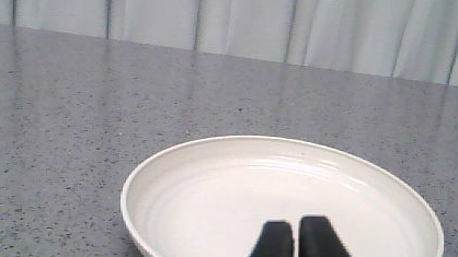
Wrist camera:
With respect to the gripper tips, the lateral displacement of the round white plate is 5.8 centimetres to the left.
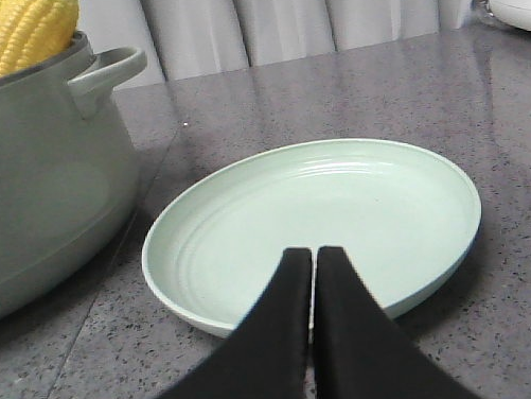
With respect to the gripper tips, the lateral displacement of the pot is 14.6 centimetres to the left.
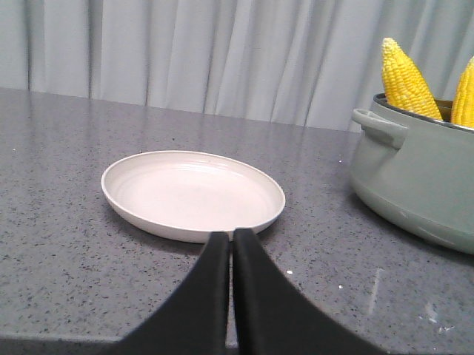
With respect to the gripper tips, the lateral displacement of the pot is 19.6 centimetres to the right.
